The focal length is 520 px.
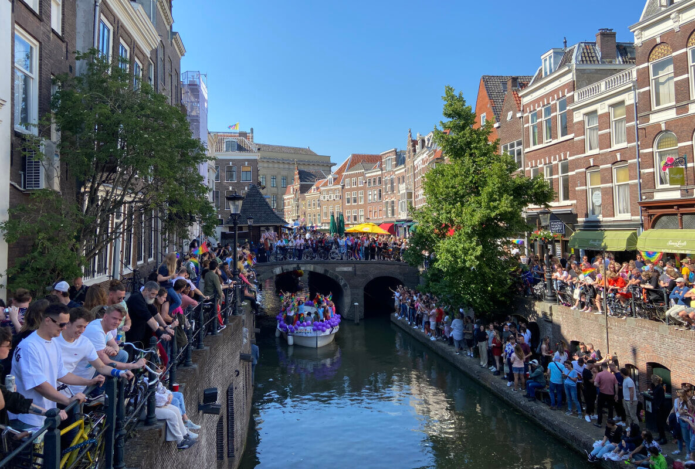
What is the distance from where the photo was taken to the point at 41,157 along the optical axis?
947 centimetres

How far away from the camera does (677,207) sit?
1833 cm

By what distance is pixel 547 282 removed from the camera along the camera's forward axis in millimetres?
18906

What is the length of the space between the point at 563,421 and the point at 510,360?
3.27m

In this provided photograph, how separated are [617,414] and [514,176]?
12594 millimetres

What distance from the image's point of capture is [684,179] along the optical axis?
58.6 ft

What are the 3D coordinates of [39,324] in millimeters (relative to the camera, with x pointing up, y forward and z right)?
(-846, 4875, -2899)

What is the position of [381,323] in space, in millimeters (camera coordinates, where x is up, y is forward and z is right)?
(-5882, 34344, 2252)

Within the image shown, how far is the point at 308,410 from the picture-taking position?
17.9m

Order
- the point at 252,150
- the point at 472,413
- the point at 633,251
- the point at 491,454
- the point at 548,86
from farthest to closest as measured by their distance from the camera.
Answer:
the point at 252,150, the point at 548,86, the point at 633,251, the point at 472,413, the point at 491,454

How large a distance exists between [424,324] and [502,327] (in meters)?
6.66

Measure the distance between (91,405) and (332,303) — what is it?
25.6 metres

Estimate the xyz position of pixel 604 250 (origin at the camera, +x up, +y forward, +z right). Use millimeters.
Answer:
(-545, 18188, 9026)

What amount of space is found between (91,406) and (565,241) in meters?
24.2

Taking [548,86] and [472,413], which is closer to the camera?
[472,413]

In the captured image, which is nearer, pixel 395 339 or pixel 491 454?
pixel 491 454

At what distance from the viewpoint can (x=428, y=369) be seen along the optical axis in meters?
22.4

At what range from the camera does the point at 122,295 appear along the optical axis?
6086mm

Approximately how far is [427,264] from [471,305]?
29.6ft

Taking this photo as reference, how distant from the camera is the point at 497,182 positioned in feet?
65.0

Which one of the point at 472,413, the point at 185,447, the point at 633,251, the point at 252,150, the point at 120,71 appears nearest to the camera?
the point at 185,447

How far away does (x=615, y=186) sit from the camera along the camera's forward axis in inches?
862
